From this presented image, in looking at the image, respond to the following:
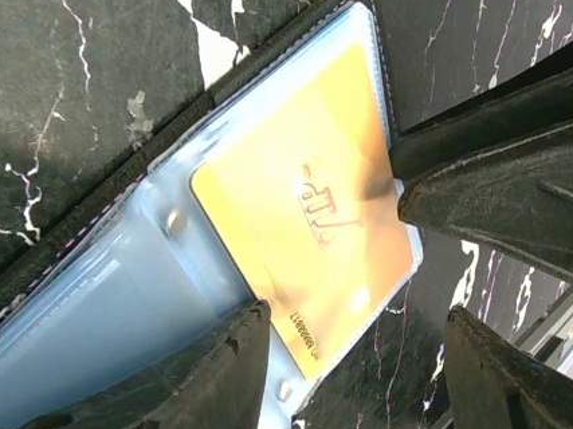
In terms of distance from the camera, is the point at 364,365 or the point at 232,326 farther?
the point at 364,365

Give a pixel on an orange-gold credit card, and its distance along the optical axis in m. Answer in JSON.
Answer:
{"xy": [320, 235], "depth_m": 0.153}

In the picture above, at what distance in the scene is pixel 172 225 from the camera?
0.12m

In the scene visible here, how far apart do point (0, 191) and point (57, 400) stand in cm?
3.9

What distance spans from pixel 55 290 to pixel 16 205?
0.02 meters

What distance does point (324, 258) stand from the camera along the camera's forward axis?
15.7 cm

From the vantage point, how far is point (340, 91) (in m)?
0.14

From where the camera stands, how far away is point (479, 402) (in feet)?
0.32

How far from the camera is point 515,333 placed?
14.46 inches

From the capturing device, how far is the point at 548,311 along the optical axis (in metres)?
0.42

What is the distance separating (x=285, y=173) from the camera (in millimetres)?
138

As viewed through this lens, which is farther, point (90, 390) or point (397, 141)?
point (397, 141)

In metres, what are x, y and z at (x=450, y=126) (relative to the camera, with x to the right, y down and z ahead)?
(0.045, -0.024, 0.158)

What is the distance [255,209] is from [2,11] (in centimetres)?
6.2

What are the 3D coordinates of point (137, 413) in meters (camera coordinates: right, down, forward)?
(-0.020, 0.027, 0.079)

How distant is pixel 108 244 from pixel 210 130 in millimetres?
31

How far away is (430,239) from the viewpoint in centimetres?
22.5

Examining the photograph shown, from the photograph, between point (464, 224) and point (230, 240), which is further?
point (464, 224)
